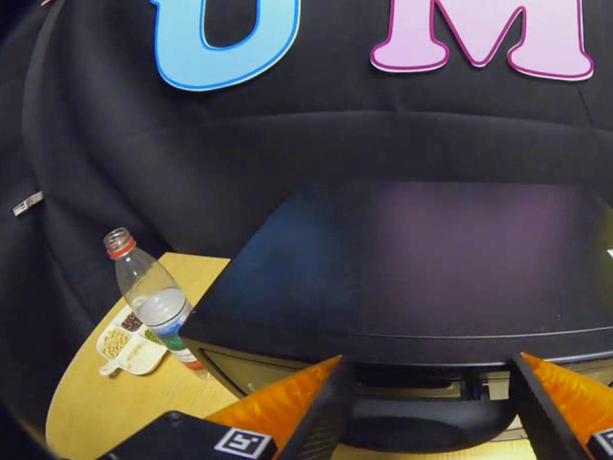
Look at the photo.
Looking at the surface at (544,318) and the black toaster oven @ (446,267), what sits nearer the lens is the surface at (544,318).
The depth of the surface at (453,84) is 16.9 in.
Of the surface at (540,5) and the surface at (439,341), the lower depth value goes to the surface at (439,341).
Seen from the camera, the surface at (413,297) lies at a depth of 6.6 in.
The surface at (405,76) appears at a camera distance of 17.5 in.
Looking through the camera, the surface at (346,276) is about 7.7 in away.
